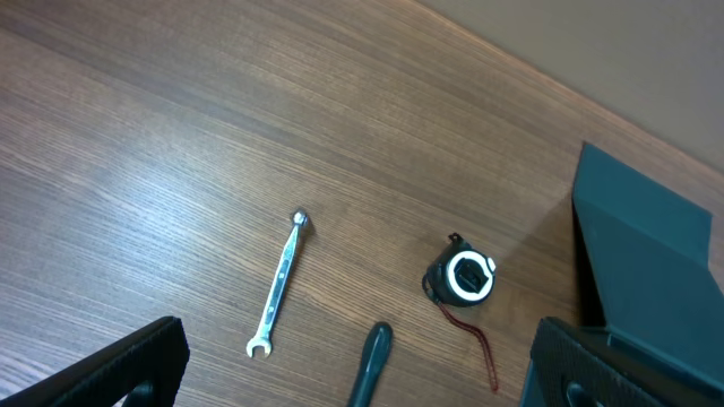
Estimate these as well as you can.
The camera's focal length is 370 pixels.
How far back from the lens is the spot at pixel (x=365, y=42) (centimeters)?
Around 41.9 cm.
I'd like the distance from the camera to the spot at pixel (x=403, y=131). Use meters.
Around 0.397 m.
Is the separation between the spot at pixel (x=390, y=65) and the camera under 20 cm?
Nope
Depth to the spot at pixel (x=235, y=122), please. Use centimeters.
It's about 35.5 cm away.
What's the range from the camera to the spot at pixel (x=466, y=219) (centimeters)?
The camera is 38.5 cm from the spot at pixel (x=466, y=219).
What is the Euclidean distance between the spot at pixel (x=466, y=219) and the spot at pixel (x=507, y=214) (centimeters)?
About 5.1 cm, straight-line.
